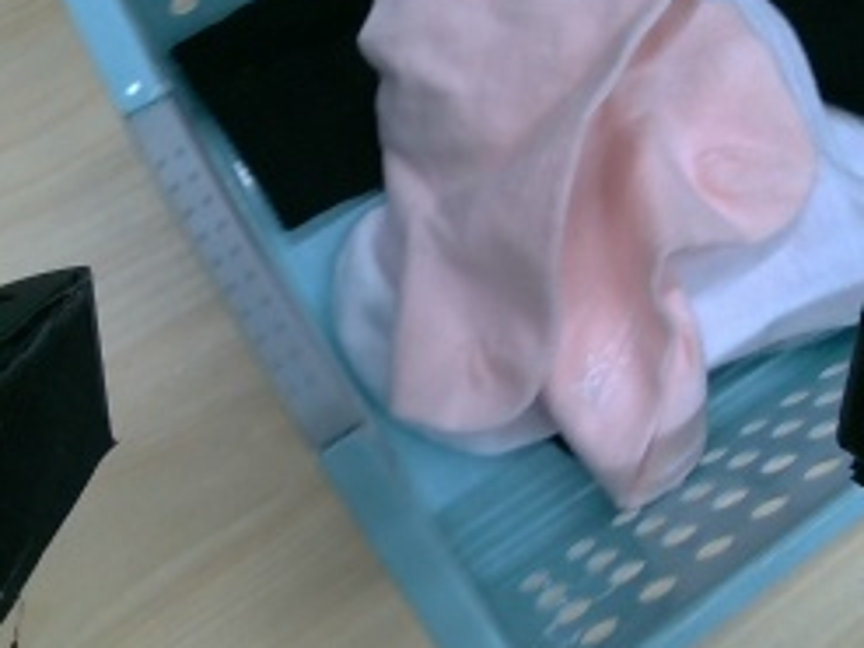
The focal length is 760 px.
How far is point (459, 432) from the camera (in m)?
0.218
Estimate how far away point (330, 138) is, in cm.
23.7
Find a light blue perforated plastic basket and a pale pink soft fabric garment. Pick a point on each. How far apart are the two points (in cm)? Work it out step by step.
Light blue perforated plastic basket: pixel (554, 583), depth ≈ 18.6 cm
Pale pink soft fabric garment: pixel (557, 36), depth ≈ 19.7 cm
Difference in the image plane ≈ 13.7 cm
Depth difference = 19.7 − 18.6 = 1.1 cm
Total distance = √(difference in the image plane² + depth difference²) = √(13.7² + 1.1²) = 13.7 cm
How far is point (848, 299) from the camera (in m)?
0.218
